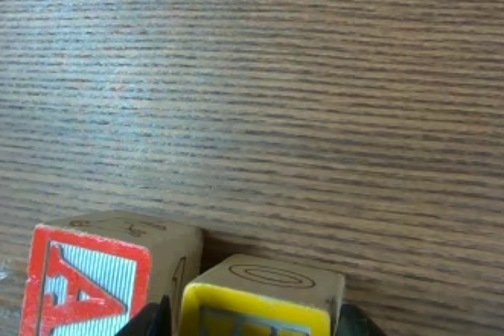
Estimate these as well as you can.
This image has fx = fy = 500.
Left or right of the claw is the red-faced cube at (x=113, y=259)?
left
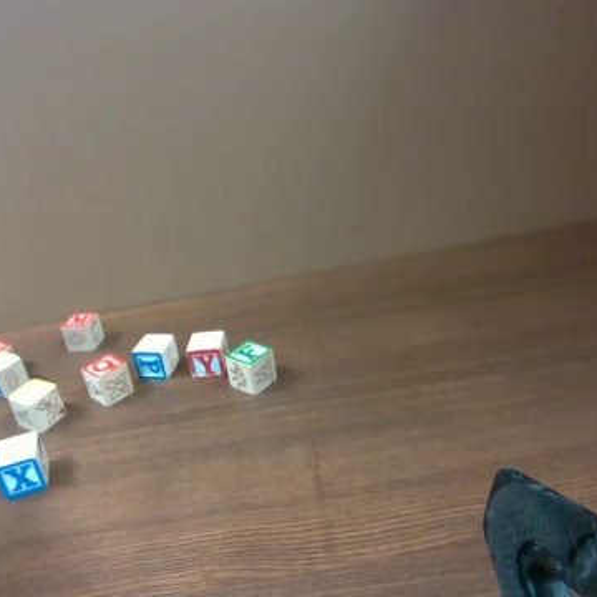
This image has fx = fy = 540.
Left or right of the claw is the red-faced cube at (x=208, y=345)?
left
